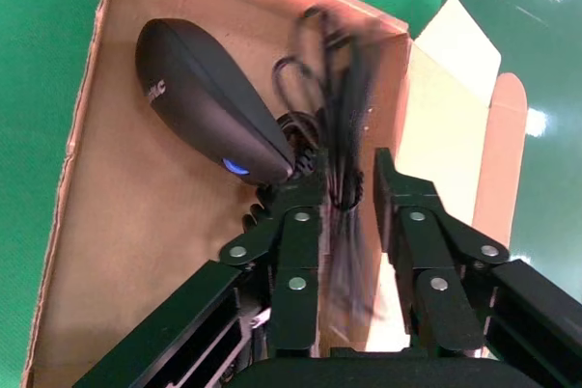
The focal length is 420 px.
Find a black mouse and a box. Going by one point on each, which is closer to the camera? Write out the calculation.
Black mouse: pixel (207, 105), depth ≈ 20.0 cm
Box: pixel (143, 189), depth ≈ 23.5 cm
Comparison: 20.0 < 23.5
Answer: black mouse
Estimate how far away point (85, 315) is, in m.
0.221
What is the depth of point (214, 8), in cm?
25.3
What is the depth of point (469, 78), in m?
0.389
